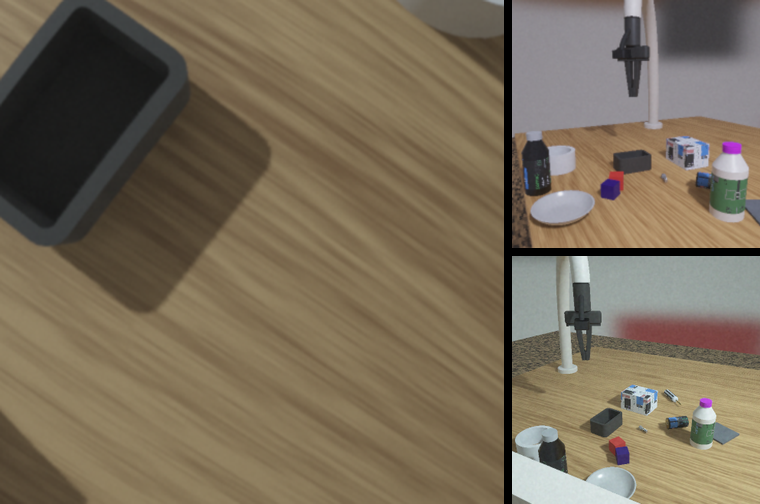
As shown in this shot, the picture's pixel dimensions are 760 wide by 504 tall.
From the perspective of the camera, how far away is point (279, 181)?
28.4 cm

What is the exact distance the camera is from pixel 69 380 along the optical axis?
28.2 centimetres

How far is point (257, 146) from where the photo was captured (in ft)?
0.929

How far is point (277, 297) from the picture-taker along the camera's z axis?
0.939 feet

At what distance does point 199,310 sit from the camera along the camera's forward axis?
0.933 feet
